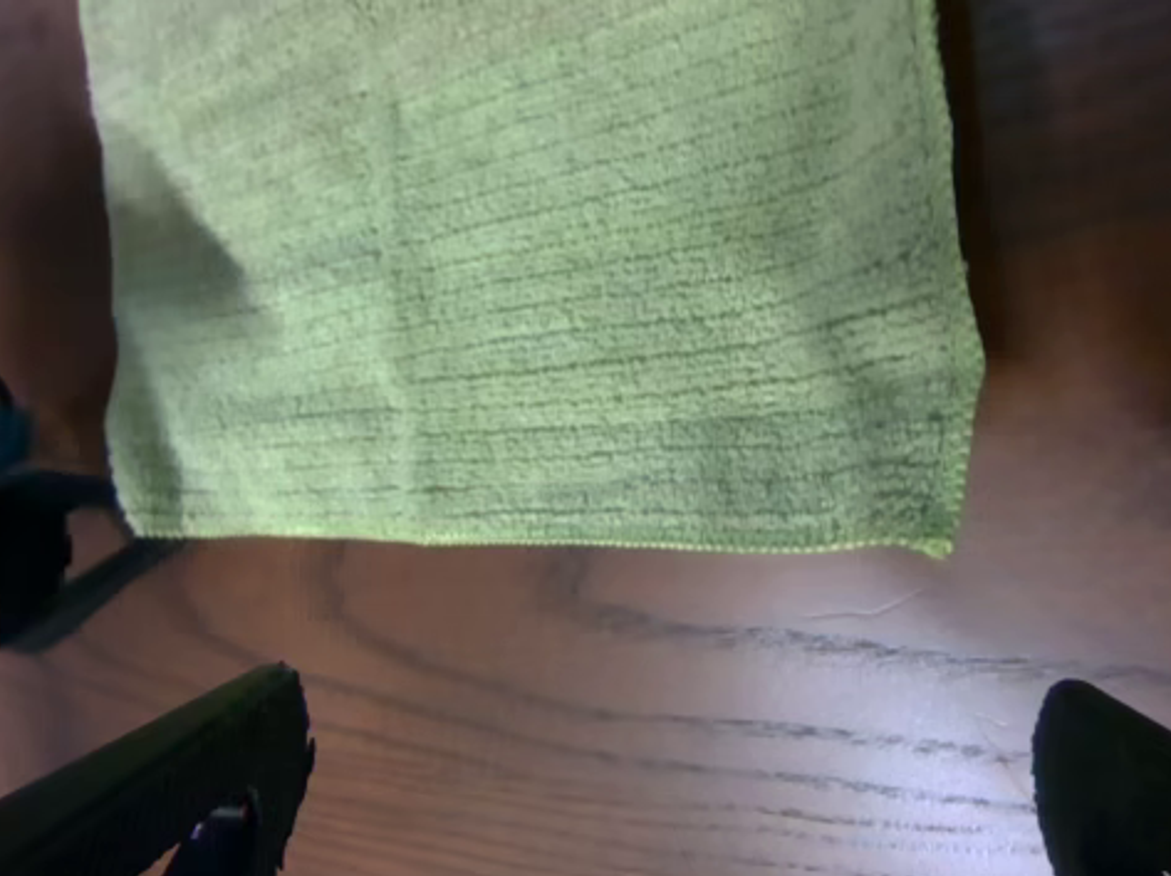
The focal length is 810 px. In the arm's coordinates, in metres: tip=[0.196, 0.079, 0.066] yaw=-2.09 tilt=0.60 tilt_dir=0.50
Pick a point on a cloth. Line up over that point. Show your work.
Cloth: at (543, 305)
Where the gripper would land: (862, 573)
Offset right in the picture ≈ -0.081 m
Offset up in the picture ≈ 0.055 m
Picture right, in the arm's axes = (cos(yaw), sin(yaw)) = (cos(-2.09), sin(-2.09)) = (-0.496, -0.868)
Picture up, in the arm's axes = (-sin(yaw), cos(yaw)) = (0.868, -0.496)
Move = offset right × picture right + offset up × picture up = -0.081 × (-0.496, -0.868) + 0.055 × (0.868, -0.496) = (0.088, 0.043) m
Target = tip + move = (0.196, 0.079) + (0.088, 0.043) = (0.284, 0.122) m
Length of the move = √(0.088² + 0.043²) = 0.098 m
Lined up before moving (within 0.02 m)? 0.098 ≥ 0.02, so no
